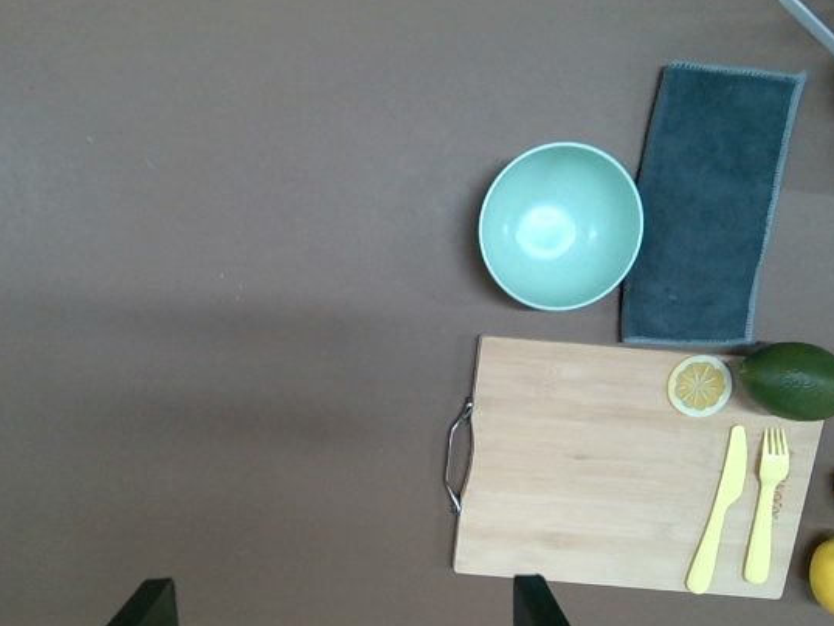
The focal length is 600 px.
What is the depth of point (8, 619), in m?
0.621
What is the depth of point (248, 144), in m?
0.526
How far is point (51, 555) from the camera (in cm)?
60.6
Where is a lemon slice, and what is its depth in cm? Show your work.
Position in the image: (698, 389)
Endpoints: (677, 408), (723, 362)
Size in pixels = √((723 − 677)² + (408 − 362)²) = 65 px
Real size ≈ 5.8 cm
Depth = focal length × real size ÷ size in pixels = 600 × 5.8 ÷ 65 = 53.5 cm
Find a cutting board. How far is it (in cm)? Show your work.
Position in the image: (591, 482)
Endpoints: (472, 453), (809, 482)
Size in pixels = √((809 − 472)² + (482 − 453)²) = 338 px
Real size ≈ 32.7 cm
Depth = focal length × real size ÷ size in pixels = 600 × 32.7 ÷ 338 = 58.0 cm
